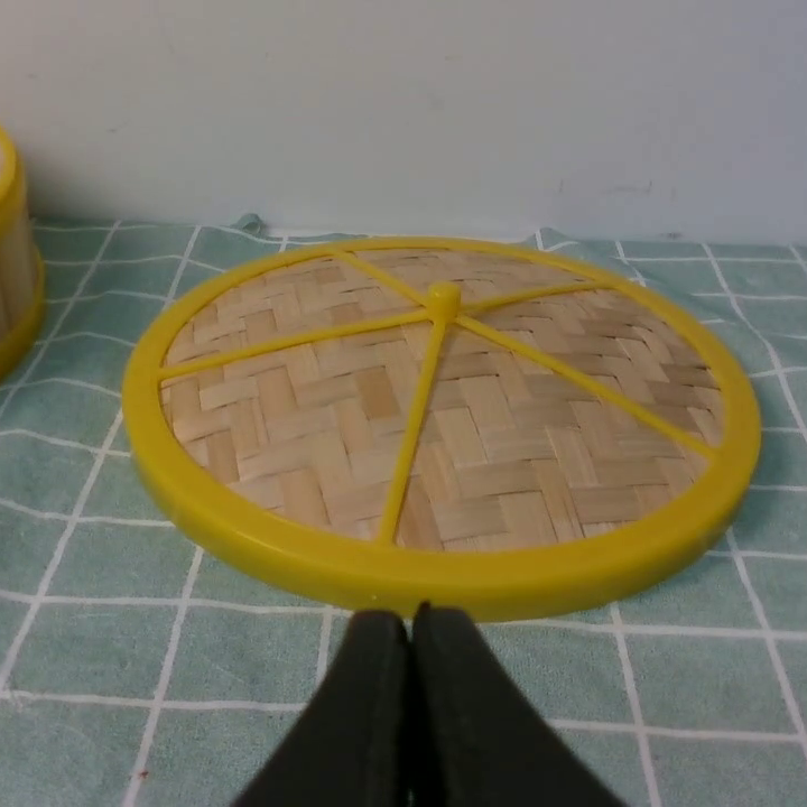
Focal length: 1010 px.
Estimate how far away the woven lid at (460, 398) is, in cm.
39.2
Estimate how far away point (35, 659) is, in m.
0.310
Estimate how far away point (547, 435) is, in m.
0.363
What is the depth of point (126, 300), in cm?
48.8
